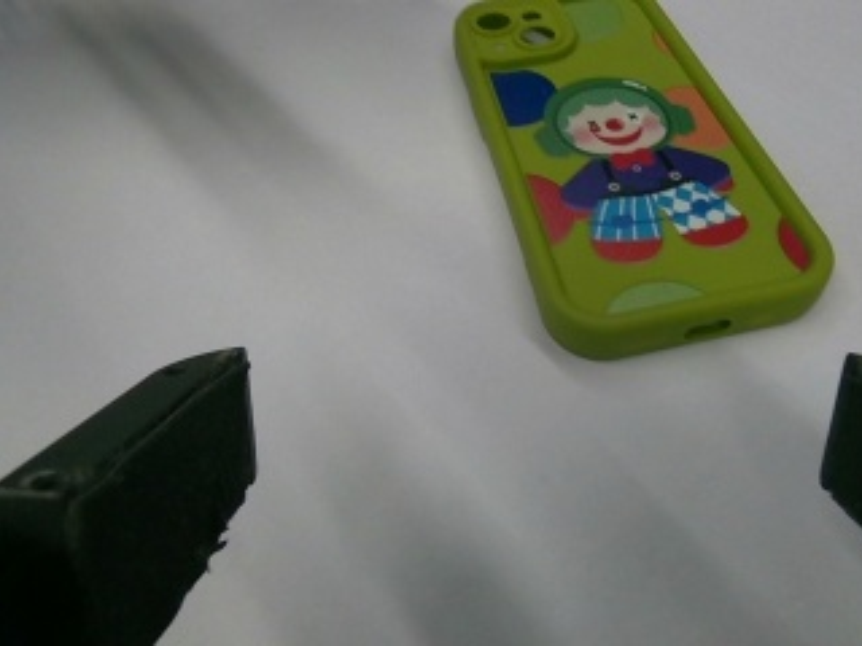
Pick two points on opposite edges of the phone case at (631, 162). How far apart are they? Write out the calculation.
Physical span ≈ 7.4 cm
Endpoints: (510, 202), (745, 125)
Span in pixels = √((745 - 510)² + (202 - 125)²) = 247 px
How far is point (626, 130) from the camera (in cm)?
17.5
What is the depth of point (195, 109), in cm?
21.2
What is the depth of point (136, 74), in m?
0.228
